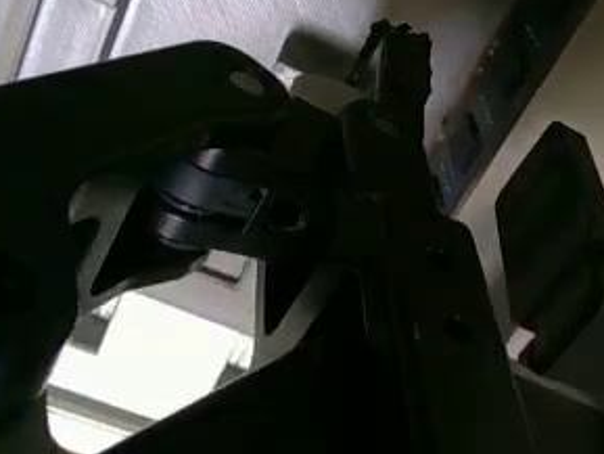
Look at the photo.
The straight-line distance between the stick at <538, 30> and point <559, 195> is 3.2 cm.
Point <228, 296> lies at roughly 19.5 cm from the camera.
How much farther point <559, 195> is than point <143, 95> from the camera: 3.1 cm.
distance from point <122, 1> to point <228, 296> is roughly 7.1 cm
As for point <207, 346> and point <602, 151>, the farther away is point <207, 346>.
The z-distance from the camera to the stick at <538, 30> is 13.9 cm.
The camera is separated from point <375, 38> by 15.2 cm.
